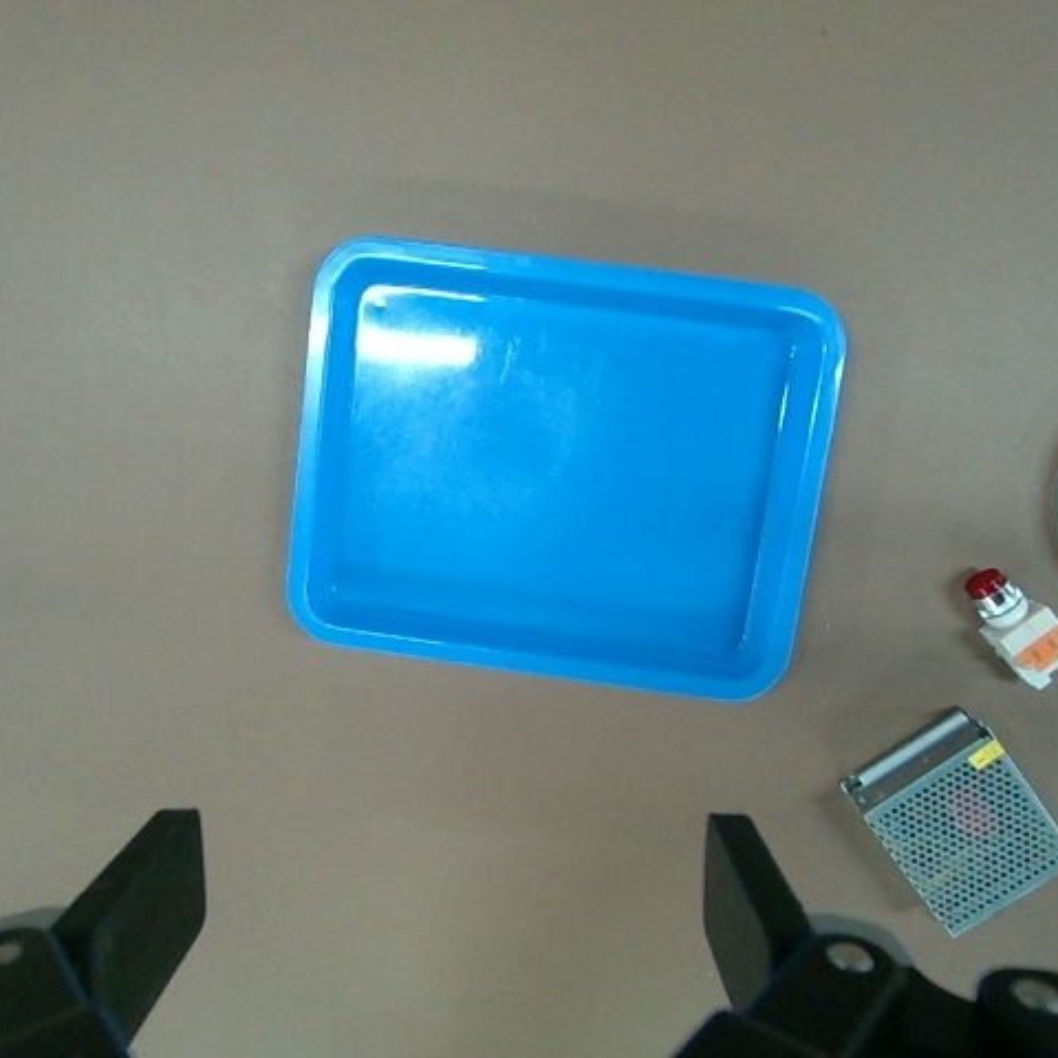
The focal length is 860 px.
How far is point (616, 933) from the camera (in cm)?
61.8
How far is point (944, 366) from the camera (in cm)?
54.9
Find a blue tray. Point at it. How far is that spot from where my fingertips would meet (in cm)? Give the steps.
Where the fingertips would meet: at (453, 861), depth ≈ 16.4 cm
Blue tray: at (560, 457), depth ≈ 57.0 cm
Ahead = object depth - fingertip depth = 57.0 - 16.4 = 40.6 cm
Right of the fingertips ≈ 4.6 cm
Down from the fingertips ≈ -11.6 cm
Total distance = √(ahead² + right² + down²) = √(40.6² + 4.6² + (-11.6)²) = 42.5 cm
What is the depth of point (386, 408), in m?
0.570
